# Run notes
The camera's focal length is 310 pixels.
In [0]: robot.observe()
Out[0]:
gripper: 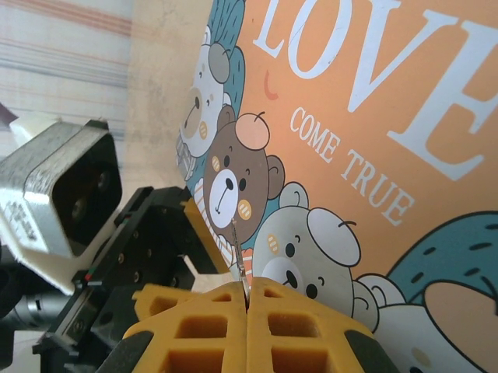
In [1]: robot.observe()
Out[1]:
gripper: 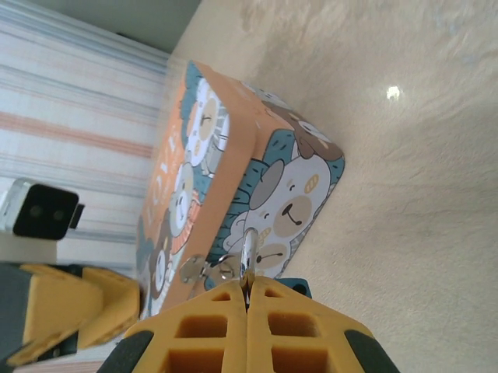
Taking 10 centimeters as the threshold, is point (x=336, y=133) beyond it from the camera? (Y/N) Y
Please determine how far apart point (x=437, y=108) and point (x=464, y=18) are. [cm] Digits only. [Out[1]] 3.7
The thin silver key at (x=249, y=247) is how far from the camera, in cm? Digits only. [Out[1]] 9.6
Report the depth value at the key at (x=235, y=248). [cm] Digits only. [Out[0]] 11.9
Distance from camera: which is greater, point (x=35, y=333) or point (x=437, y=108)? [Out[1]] point (x=35, y=333)
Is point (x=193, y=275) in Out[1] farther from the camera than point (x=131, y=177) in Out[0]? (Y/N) N
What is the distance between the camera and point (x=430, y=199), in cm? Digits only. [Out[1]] 12.2
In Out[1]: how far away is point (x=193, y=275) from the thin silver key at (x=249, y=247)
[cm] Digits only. 7.7
